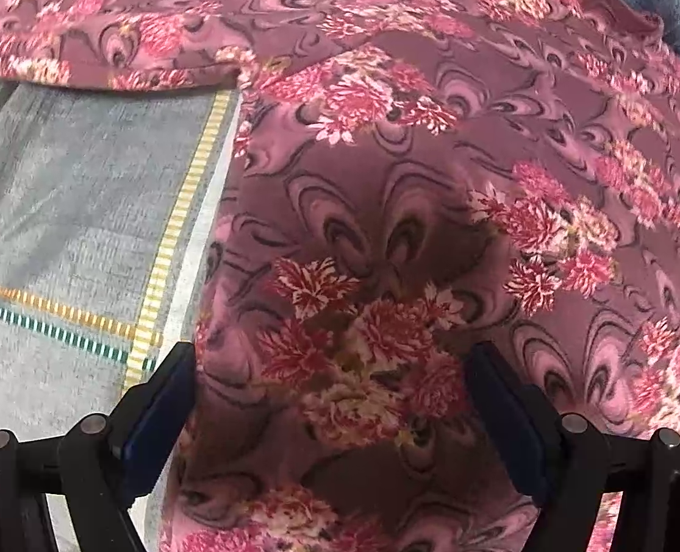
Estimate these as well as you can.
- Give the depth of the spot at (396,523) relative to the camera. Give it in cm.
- About 9.8 centimetres.
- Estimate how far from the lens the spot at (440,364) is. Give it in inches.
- About 4.4 inches from the camera.
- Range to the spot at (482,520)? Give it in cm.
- Looks like 9.8 centimetres.
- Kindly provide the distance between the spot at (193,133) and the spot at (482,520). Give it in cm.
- They're about 17.6 centimetres apart.
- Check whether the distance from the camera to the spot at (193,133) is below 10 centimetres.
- no
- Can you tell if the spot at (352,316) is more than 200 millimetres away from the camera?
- no
